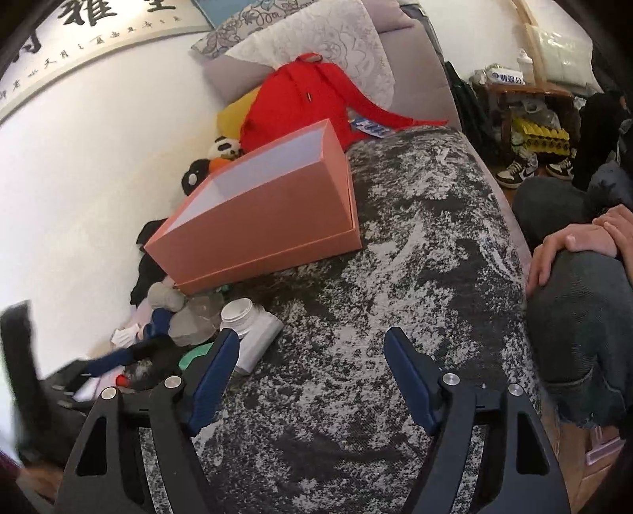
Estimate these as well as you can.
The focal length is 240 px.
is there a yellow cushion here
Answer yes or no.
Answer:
Yes
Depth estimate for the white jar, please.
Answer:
267 millimetres
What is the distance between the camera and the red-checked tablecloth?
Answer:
I don't see any red-checked tablecloth in this image.
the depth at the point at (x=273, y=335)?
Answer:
260 millimetres
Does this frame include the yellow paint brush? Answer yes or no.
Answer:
No
